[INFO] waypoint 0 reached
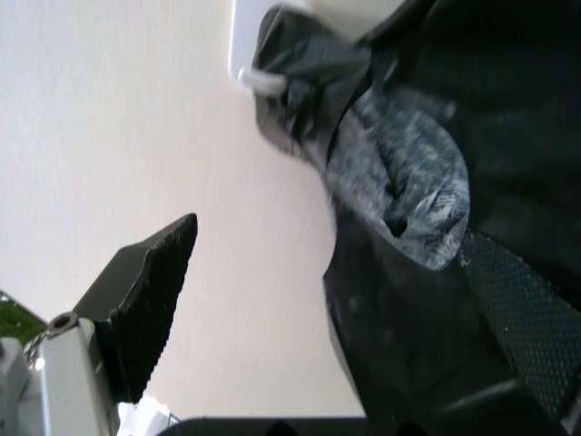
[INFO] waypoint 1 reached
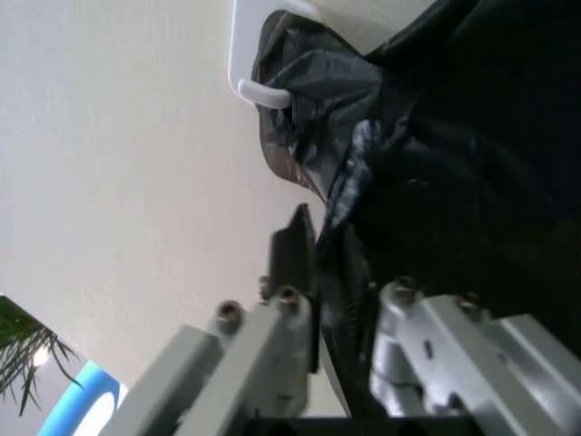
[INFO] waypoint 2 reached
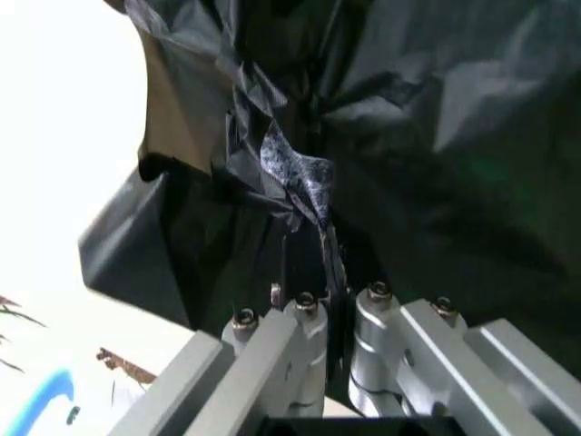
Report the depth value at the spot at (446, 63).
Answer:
0.149 meters
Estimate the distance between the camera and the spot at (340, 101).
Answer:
0.156 meters
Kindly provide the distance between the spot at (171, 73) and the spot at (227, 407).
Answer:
0.167 meters
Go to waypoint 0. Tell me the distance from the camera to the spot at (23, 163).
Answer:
0.364 meters
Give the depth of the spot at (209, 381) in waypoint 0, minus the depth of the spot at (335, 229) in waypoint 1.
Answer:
0.317 meters
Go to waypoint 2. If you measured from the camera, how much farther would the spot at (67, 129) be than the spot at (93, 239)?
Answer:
0.134 meters
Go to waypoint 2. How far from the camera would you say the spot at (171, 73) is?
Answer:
0.182 meters
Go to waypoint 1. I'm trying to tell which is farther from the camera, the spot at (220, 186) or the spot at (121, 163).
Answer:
the spot at (121, 163)
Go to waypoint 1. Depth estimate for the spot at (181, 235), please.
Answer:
0.276 meters
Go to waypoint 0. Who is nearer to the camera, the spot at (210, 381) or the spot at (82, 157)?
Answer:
the spot at (82, 157)
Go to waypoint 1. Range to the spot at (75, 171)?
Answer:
0.304 meters
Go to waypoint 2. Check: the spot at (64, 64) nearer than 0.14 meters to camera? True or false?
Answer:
false
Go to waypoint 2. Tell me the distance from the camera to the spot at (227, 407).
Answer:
0.059 meters
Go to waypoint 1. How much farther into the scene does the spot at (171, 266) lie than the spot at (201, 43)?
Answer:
0.129 meters
